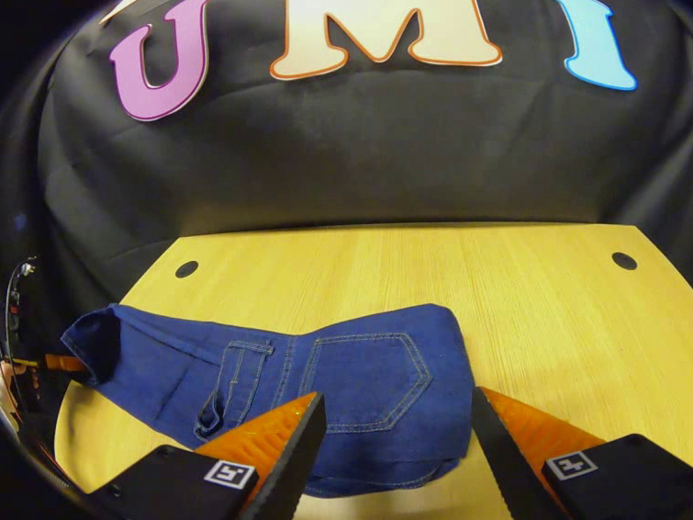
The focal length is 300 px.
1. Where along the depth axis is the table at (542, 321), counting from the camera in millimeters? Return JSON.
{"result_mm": 299}
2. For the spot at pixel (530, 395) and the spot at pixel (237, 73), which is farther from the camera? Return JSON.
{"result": "spot at pixel (237, 73)"}
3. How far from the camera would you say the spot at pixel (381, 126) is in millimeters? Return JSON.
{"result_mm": 404}
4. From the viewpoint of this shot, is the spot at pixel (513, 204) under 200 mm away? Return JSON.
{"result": false}
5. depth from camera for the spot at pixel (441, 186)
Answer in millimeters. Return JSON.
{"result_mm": 457}
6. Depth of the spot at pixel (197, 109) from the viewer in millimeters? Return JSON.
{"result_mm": 404}
